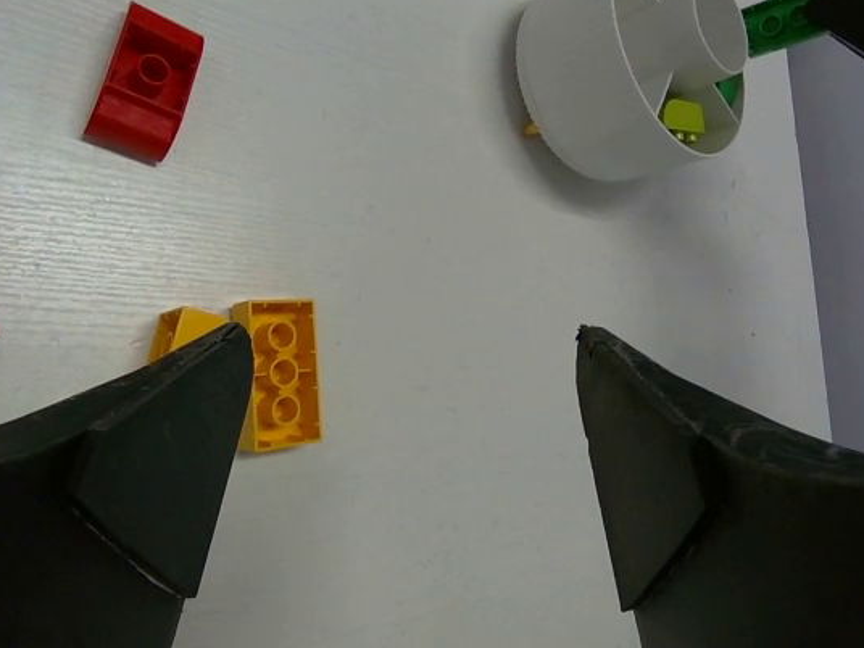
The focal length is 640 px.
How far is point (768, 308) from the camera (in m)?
0.616
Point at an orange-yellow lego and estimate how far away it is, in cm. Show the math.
Location: (278, 374)
Opposite edges: (270, 300), (283, 448)
Span in pixels = √((283 - 270)² + (448 - 300)²) = 149 px
True span ≈ 6.4 cm
Depth = focal length · true span / span in pixels = 640 · 6.4 / 149 = 27.5 cm
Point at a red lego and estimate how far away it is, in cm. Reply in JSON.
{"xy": [145, 79], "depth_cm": 25.6}
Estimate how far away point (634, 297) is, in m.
0.480
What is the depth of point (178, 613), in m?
0.109
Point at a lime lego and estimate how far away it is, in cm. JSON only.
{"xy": [684, 116], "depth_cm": 38.3}
